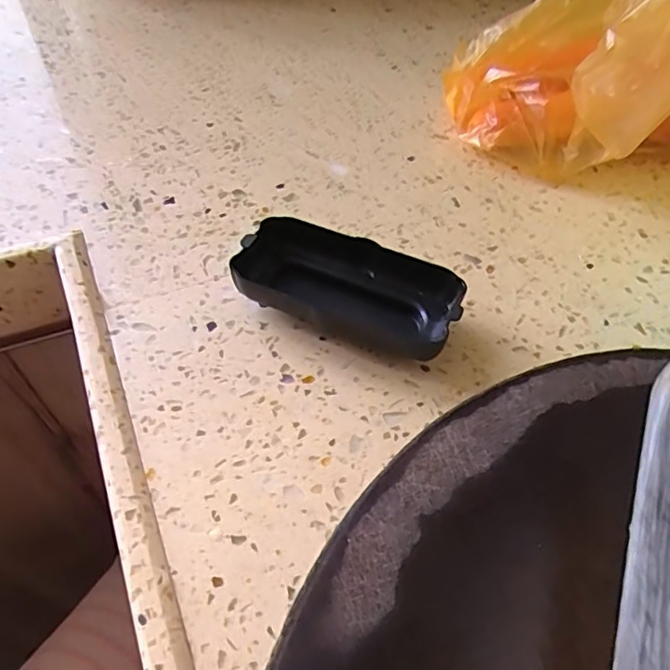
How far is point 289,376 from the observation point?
10.30 inches

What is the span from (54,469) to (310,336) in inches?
13.49

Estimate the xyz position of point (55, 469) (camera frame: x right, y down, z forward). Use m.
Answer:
(-0.251, 0.121, 0.490)

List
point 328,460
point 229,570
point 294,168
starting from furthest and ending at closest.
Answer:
point 294,168 > point 328,460 > point 229,570

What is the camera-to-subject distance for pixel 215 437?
24.0 centimetres

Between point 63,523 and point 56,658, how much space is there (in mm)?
150

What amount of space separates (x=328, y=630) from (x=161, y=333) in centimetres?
17.0

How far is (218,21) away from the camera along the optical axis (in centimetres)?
49.7

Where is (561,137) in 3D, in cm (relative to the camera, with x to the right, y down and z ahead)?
(14.6, -12.8, 35.4)

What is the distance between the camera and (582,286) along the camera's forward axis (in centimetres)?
30.7

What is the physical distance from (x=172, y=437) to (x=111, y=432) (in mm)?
25

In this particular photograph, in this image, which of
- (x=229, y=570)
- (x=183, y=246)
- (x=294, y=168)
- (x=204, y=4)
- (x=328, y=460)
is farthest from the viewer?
(x=204, y=4)

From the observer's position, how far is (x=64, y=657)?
0.44 metres

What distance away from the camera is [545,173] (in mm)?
361

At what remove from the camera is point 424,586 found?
0.16 meters

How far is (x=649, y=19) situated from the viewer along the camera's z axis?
0.824 feet

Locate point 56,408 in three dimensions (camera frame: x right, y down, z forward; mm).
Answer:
(-221, 58, 432)

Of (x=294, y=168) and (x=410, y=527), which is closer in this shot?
(x=410, y=527)

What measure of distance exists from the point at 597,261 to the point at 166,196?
0.26 metres

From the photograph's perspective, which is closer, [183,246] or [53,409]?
[183,246]

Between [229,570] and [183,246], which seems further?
[183,246]

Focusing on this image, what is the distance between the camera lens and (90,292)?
286mm

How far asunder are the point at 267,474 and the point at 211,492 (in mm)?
24
